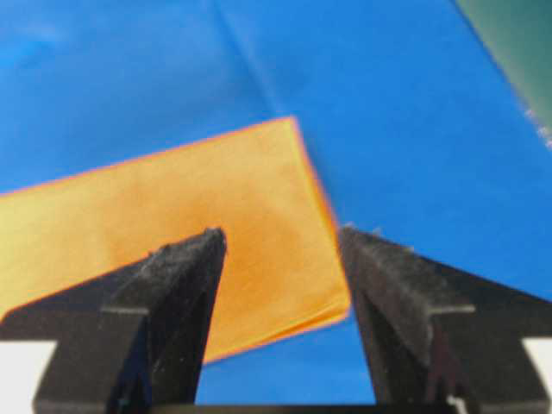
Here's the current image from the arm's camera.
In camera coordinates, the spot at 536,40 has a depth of 43.8 cm.
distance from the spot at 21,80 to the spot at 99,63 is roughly 5.9 cm
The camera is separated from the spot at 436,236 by 36.2 cm.
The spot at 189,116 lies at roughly 40.2 cm from the camera.
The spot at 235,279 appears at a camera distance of 34.5 cm.
